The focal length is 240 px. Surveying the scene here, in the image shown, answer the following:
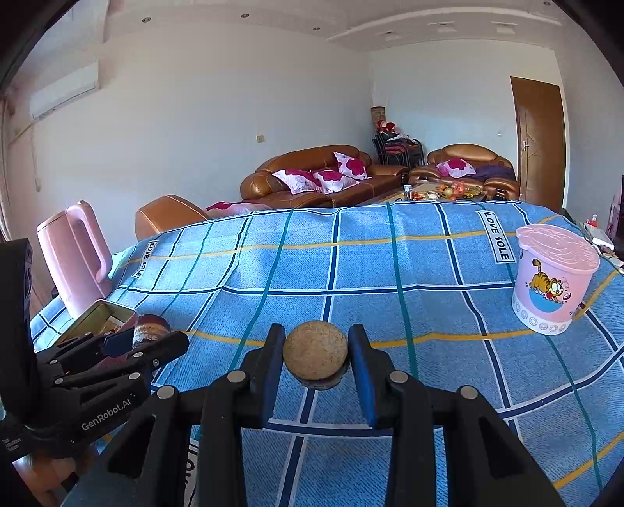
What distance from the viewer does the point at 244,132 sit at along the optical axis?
2.288 metres

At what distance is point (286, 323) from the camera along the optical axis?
241 mm

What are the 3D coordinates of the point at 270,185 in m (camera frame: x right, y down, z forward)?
(-0.444, -0.829, 2.272)

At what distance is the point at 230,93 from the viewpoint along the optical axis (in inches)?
79.08

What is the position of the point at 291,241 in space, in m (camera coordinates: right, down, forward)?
(-0.033, -0.038, 0.339)

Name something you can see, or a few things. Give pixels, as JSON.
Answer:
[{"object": "pink jug", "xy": [78, 254]}, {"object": "pink cartoon bucket", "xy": [554, 281]}]

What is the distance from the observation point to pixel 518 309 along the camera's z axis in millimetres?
178

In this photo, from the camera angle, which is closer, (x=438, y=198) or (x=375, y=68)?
(x=438, y=198)

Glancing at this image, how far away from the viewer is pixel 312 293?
273mm

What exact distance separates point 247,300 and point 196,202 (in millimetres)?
2298

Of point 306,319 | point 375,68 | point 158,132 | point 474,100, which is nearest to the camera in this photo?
point 306,319

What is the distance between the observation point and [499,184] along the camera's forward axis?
80.79 inches

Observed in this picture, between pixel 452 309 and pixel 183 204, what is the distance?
51.76 inches

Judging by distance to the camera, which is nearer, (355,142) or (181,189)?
(181,189)

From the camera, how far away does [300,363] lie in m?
0.104

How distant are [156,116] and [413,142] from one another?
3564mm

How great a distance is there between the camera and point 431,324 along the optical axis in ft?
0.637

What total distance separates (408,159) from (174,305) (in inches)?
146.94
